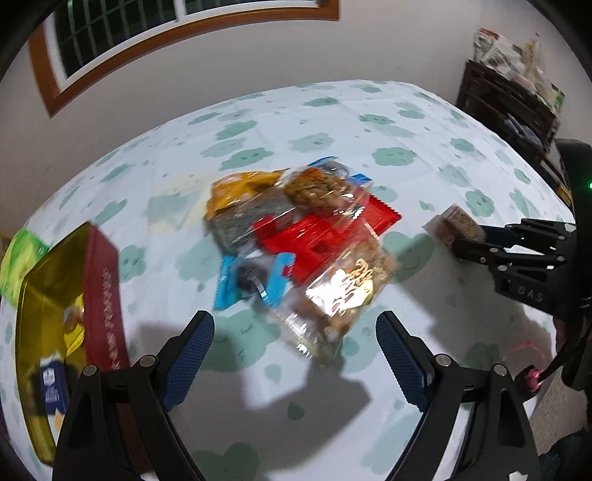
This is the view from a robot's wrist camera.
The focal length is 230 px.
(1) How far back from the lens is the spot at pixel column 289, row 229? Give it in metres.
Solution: It's roughly 0.18 metres from the lens.
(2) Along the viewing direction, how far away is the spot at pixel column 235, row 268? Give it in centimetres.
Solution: Looks like 16 centimetres.
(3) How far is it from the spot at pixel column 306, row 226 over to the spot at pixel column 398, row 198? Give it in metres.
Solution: That's roughly 0.11 metres.
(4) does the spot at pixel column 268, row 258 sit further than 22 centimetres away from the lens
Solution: no
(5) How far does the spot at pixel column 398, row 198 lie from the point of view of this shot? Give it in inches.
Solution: It's 9 inches away.
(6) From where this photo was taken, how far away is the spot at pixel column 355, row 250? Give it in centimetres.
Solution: The depth is 15 centimetres.
